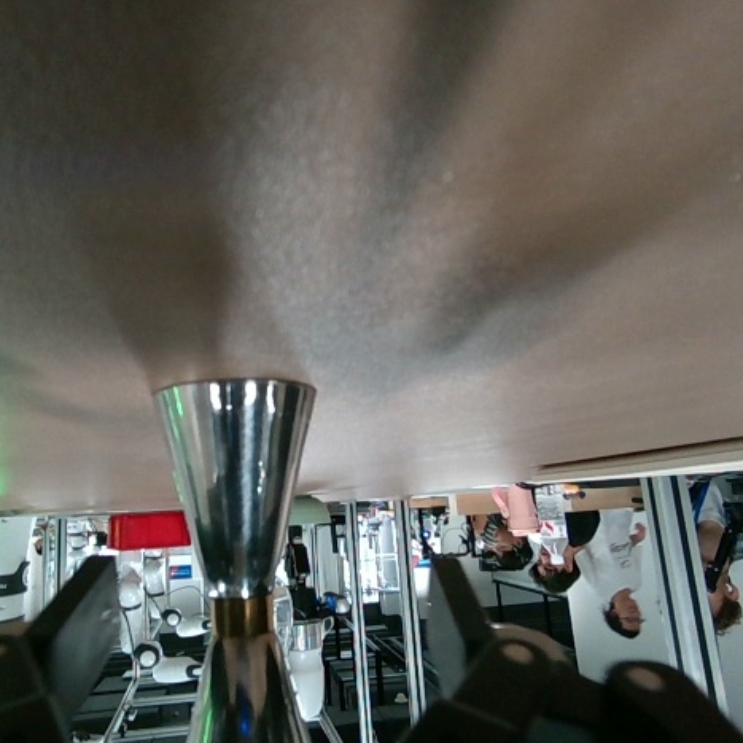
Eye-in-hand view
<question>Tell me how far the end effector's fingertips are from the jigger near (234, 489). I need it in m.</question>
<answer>Approximately 0.041 meters</answer>
